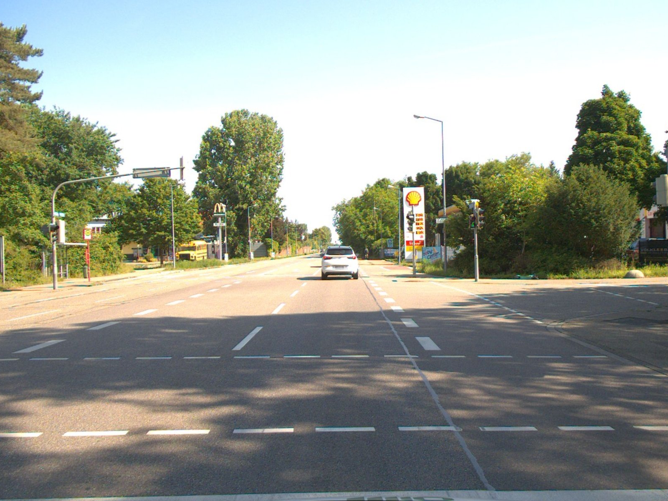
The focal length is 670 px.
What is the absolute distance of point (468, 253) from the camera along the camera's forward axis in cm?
3697

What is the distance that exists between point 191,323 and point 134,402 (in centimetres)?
746

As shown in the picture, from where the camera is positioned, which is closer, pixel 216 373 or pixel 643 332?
pixel 216 373

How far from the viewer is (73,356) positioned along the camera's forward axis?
10.1m

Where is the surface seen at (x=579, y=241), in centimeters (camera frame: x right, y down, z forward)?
(1189, -39, 3217)

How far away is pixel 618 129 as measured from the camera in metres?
37.2

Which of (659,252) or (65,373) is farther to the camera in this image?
(659,252)

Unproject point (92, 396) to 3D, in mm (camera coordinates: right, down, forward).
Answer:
(-2552, 1476, 7279)

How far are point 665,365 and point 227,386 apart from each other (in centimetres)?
580

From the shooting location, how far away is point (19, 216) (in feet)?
143

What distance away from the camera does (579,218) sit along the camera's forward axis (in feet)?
104

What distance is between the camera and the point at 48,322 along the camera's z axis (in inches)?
633

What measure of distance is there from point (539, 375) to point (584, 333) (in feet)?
14.8

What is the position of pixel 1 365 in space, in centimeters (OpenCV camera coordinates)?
(-456, 150, 948)

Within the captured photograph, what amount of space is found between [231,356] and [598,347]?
5.76m

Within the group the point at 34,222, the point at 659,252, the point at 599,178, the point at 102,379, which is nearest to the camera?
the point at 102,379

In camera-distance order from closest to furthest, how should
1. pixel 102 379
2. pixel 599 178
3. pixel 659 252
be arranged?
pixel 102 379 < pixel 599 178 < pixel 659 252

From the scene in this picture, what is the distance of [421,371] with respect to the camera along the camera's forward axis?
8.66 m

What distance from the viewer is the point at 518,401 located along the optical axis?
22.7 feet

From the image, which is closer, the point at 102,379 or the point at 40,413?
the point at 40,413

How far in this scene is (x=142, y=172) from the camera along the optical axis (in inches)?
1427

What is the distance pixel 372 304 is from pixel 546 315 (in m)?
4.86

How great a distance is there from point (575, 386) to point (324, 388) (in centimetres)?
286
